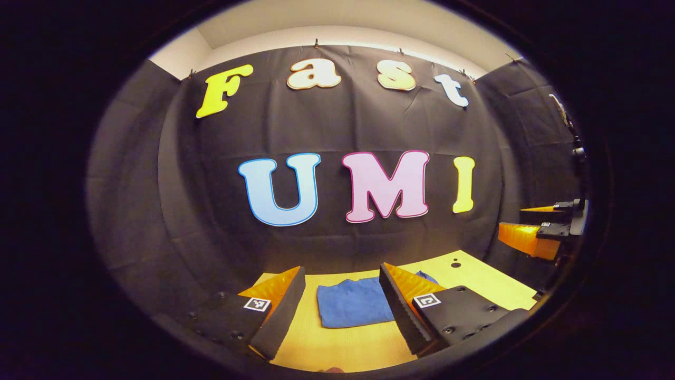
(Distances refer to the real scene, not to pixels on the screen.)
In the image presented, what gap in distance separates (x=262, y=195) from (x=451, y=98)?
818mm

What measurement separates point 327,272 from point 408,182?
0.43m

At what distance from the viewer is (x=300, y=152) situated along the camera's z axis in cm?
47.0

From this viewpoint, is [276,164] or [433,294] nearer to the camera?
[433,294]

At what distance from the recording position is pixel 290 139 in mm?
459

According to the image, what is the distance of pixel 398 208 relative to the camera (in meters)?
0.51

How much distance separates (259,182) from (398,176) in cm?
41.9

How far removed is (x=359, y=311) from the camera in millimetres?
356

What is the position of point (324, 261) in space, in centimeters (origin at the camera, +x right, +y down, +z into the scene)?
(-4.4, 25.4, 52.5)

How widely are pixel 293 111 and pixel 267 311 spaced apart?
0.53 m

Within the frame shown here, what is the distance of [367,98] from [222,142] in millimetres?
498

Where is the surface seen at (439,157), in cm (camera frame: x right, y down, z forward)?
(34.5, -14.3, 48.5)

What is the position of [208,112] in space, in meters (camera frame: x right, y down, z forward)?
(-0.463, -0.335, 0.404)

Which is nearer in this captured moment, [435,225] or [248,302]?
[248,302]

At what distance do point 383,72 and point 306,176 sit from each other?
0.51 meters

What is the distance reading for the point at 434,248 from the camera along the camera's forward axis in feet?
1.71

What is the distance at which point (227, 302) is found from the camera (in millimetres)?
63

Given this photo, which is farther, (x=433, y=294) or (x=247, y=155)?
(x=247, y=155)

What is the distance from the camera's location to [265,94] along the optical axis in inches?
16.77

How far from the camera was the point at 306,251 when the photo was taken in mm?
517

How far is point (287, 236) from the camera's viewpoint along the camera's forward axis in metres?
0.50
